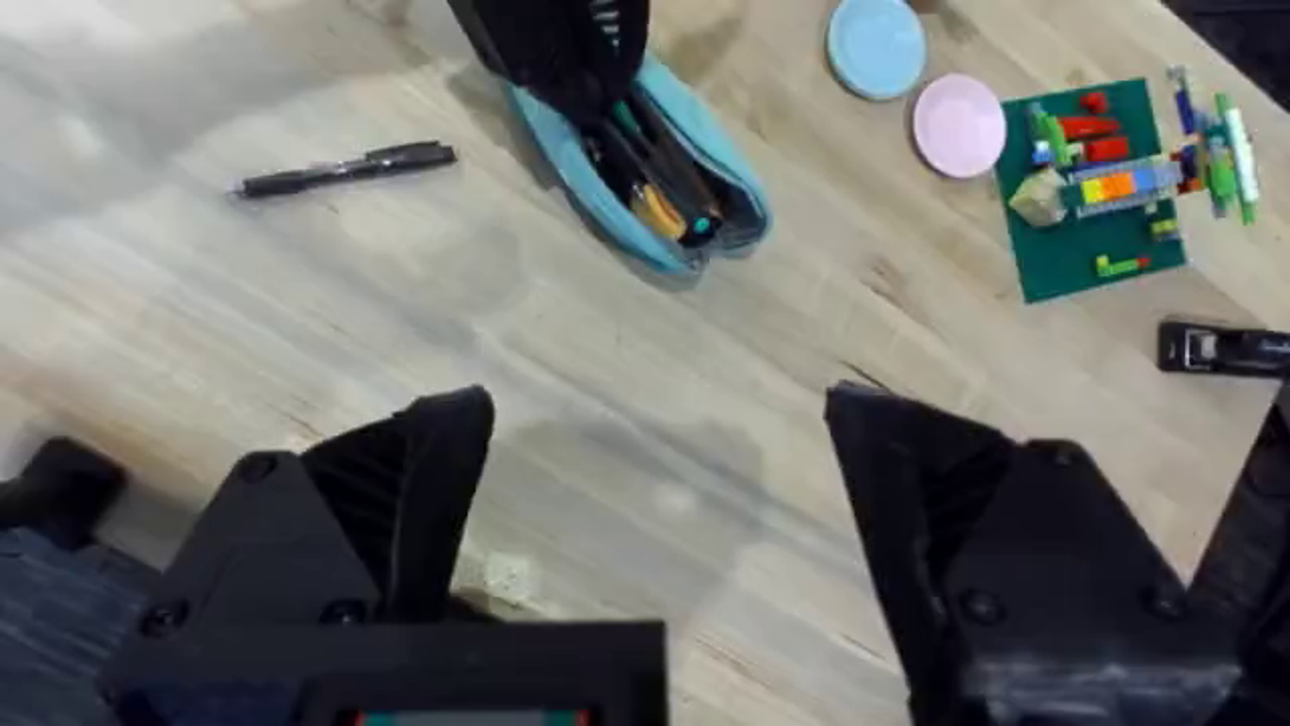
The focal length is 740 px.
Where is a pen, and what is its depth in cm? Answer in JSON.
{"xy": [410, 158], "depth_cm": 47.4}
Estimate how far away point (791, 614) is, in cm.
53.3
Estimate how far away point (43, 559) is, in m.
1.16
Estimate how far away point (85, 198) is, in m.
0.44
